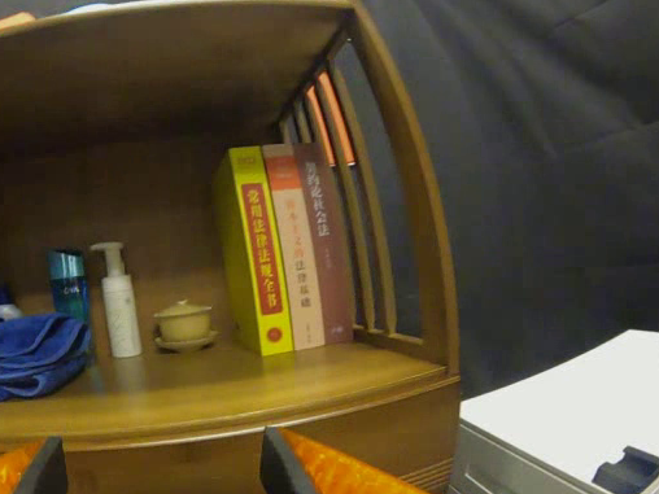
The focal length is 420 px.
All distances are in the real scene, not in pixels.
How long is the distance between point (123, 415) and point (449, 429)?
27.9cm

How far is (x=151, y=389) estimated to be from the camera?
0.35 m

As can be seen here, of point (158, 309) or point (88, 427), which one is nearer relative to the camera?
point (88, 427)

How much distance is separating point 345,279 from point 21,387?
38.9cm

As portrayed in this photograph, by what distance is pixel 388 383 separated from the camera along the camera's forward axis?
1.083ft

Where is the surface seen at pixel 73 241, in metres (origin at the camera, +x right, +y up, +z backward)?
(-0.379, 0.013, -0.553)

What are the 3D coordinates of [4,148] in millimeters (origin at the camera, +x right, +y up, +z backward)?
(-464, 186, -482)

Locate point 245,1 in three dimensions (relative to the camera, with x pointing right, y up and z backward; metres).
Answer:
(-0.052, 0.270, -0.343)

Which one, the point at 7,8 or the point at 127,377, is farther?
the point at 7,8

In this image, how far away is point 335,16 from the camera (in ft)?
1.30

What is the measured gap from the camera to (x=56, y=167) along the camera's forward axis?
0.56 meters

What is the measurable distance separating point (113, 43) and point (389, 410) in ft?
1.51

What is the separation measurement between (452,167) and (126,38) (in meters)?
0.96

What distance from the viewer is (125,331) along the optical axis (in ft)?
1.72

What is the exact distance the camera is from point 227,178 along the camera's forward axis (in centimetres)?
52.5

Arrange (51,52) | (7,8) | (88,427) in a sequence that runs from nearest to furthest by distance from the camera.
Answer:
(88,427) → (51,52) → (7,8)

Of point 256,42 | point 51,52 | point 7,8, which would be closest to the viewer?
point 51,52

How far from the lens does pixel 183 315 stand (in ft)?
1.73

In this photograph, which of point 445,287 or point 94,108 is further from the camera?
point 94,108

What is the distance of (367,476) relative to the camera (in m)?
0.11

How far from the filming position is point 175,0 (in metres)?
0.32

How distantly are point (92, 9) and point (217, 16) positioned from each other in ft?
0.39

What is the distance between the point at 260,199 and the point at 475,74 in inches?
44.18
